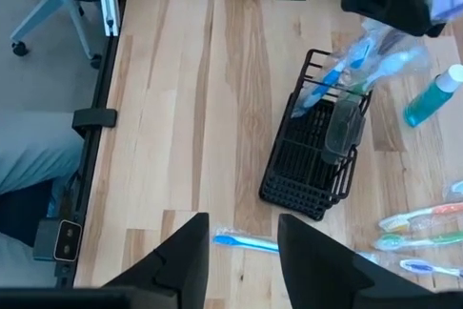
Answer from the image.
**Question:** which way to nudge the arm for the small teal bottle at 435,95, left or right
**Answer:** right

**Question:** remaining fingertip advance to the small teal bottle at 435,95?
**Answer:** 10.4 inches

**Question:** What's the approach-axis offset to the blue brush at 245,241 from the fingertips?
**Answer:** 8.7 inches

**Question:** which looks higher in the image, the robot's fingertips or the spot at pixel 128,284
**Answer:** the robot's fingertips

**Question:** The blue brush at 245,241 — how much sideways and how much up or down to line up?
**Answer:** right: 1.0 inches, then down: 5.9 inches

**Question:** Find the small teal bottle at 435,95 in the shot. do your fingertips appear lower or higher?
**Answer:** lower

